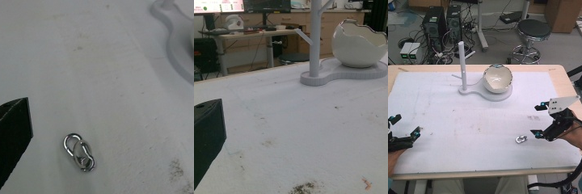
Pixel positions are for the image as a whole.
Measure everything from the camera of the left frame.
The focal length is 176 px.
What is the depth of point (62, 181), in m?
0.188
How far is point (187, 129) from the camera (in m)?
0.235
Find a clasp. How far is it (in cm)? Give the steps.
Pixel: (79, 152)
Edges: (67, 135), (93, 167)
Apparent size = sqrt((93 - 67)^2 + (167 - 135)^2) = 41 px
Physical size: about 4.9 cm
Depth = focal length * physical size / apparent size = 176 * 4.9 / 41 = 21.0 cm
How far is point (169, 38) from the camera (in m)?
0.326
